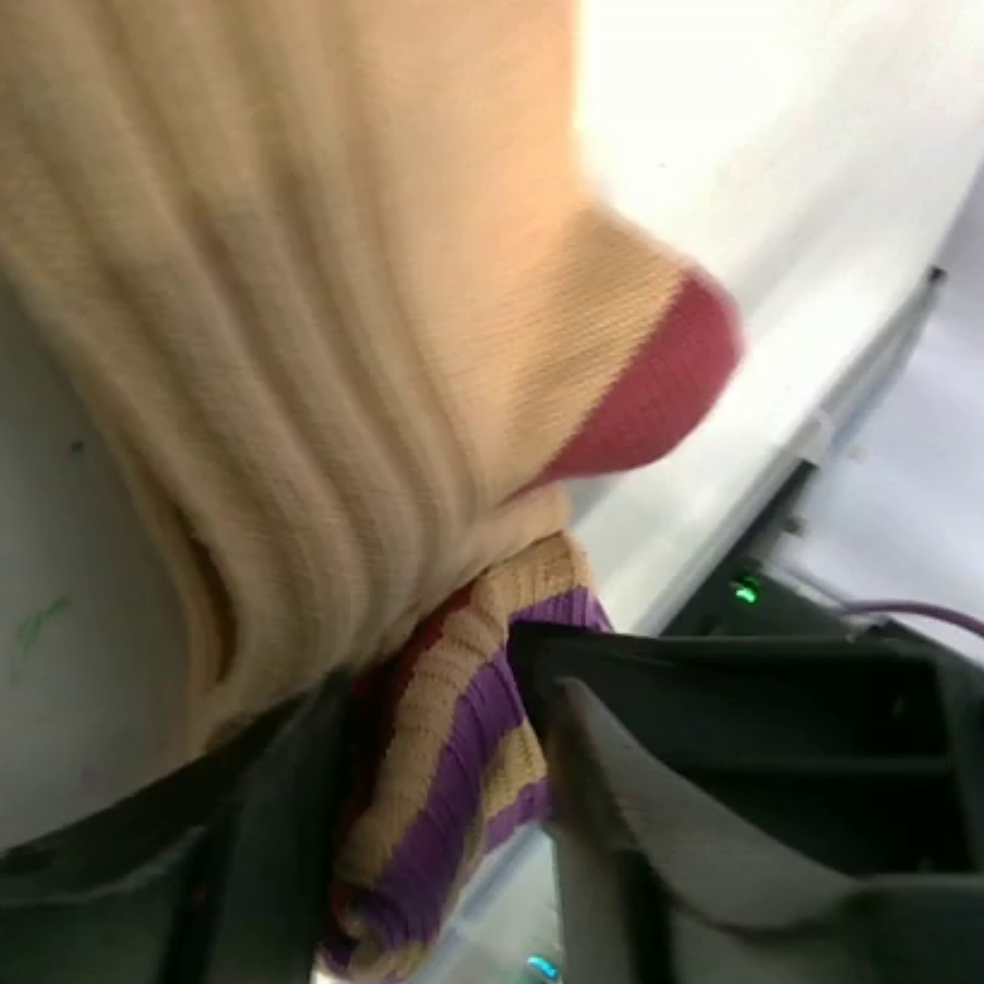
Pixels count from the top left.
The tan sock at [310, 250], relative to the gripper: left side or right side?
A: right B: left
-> B
